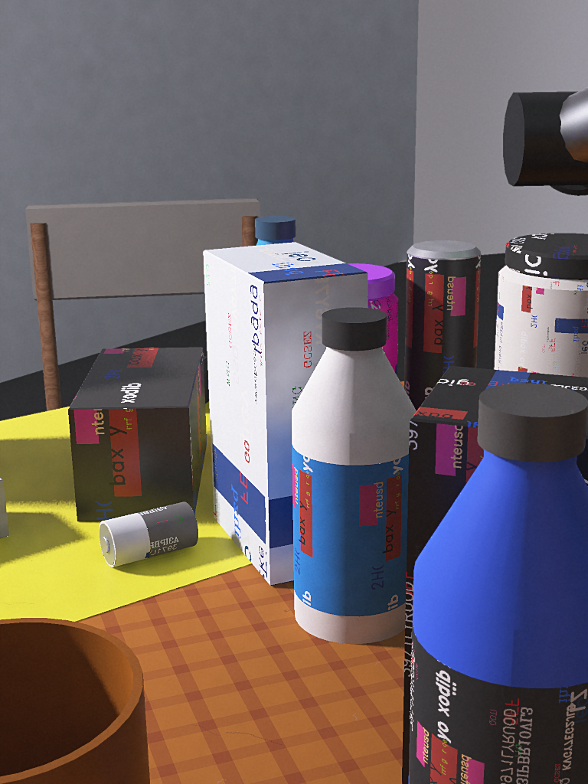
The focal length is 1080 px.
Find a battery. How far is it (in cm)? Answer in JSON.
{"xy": [148, 534], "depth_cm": 59.2}
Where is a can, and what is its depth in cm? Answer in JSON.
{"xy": [439, 312], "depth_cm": 76.4}
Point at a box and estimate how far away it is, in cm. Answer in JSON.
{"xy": [265, 382], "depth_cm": 53.7}
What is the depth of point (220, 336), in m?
0.59
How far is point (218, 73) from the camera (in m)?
4.34
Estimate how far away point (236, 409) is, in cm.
58.5
